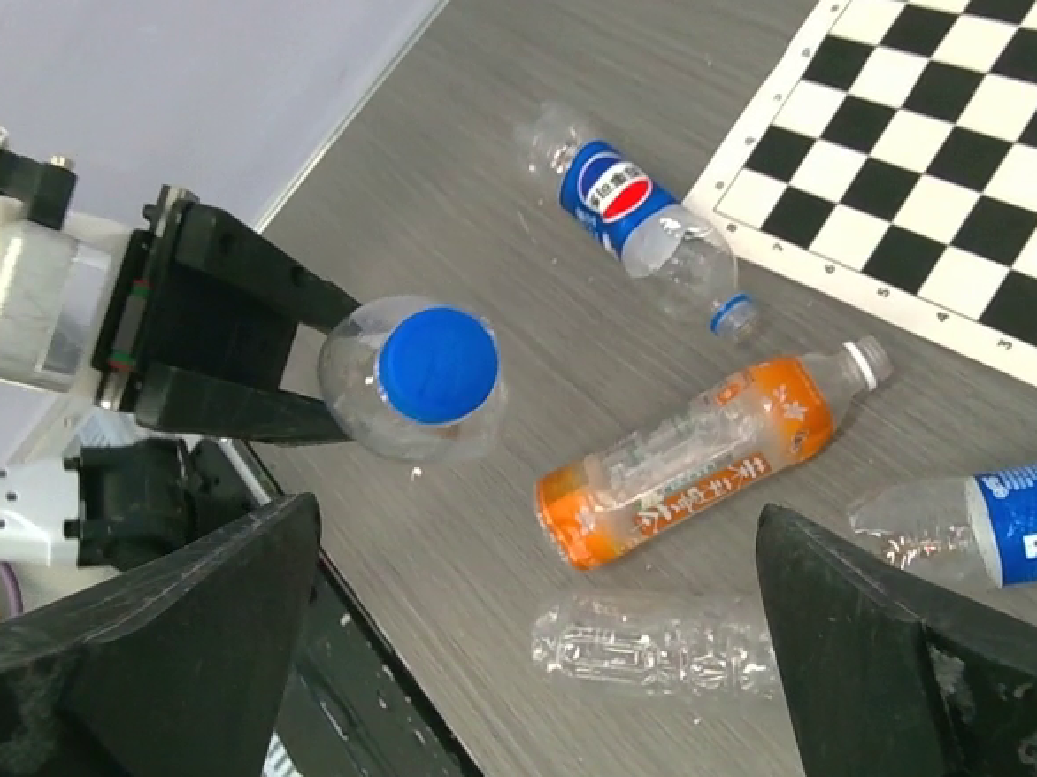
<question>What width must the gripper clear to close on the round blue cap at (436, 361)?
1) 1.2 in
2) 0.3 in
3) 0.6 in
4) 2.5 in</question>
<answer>1</answer>
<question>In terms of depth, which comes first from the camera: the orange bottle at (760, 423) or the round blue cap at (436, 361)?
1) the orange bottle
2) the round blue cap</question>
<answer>2</answer>
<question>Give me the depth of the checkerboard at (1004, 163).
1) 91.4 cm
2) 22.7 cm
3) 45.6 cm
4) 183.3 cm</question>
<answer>3</answer>
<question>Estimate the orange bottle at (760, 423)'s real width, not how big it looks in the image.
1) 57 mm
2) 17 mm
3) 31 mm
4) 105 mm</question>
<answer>1</answer>
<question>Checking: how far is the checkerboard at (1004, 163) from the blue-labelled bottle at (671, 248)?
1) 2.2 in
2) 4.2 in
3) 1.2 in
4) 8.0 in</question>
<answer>4</answer>
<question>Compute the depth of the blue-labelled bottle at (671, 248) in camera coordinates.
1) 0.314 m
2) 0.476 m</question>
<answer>2</answer>
